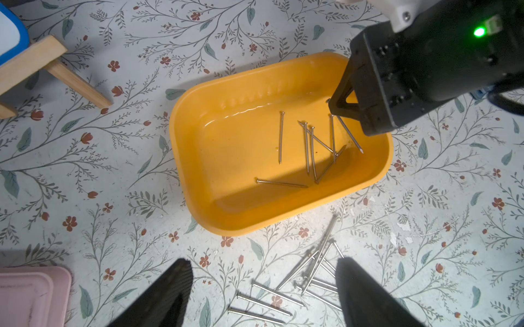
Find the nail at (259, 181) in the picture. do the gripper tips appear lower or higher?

lower

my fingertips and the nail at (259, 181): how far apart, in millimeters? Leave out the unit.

162

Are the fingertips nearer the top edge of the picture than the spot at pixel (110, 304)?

yes

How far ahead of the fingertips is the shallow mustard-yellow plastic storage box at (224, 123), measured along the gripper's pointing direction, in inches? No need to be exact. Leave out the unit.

8

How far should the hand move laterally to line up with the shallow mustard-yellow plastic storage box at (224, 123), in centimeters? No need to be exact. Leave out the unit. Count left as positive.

5

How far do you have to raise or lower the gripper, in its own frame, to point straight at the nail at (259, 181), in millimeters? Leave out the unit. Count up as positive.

-48

